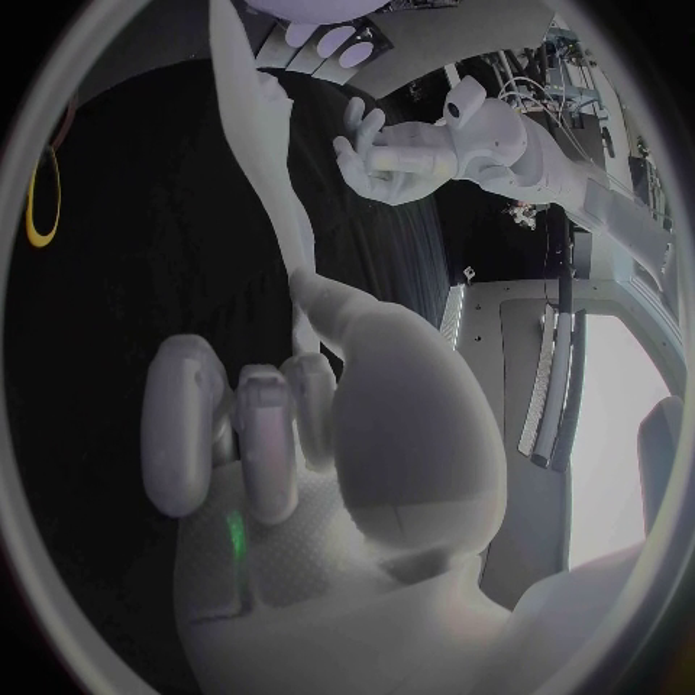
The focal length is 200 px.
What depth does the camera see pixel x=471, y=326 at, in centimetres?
207 centimetres
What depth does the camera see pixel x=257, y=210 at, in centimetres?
53 centimetres
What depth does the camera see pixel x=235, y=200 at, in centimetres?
47 centimetres
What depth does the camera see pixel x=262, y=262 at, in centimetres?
56 centimetres
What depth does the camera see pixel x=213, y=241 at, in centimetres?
44 centimetres
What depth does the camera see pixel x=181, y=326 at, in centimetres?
39 centimetres
